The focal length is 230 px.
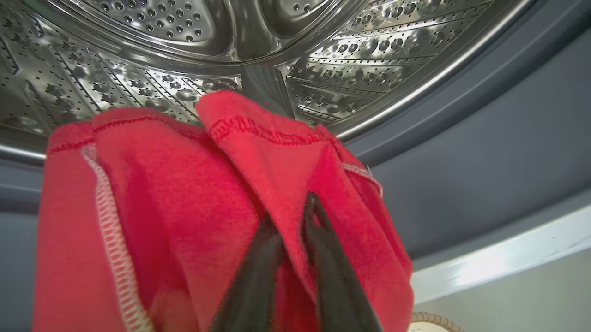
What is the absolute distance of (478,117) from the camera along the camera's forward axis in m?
0.106

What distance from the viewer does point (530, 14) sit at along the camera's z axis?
92mm

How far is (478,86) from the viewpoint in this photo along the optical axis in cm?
10.6

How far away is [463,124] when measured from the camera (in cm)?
11.0

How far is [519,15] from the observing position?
9.5 centimetres

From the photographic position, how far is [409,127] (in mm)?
132

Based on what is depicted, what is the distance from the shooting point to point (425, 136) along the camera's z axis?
0.404 ft

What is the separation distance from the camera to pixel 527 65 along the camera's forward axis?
94 mm
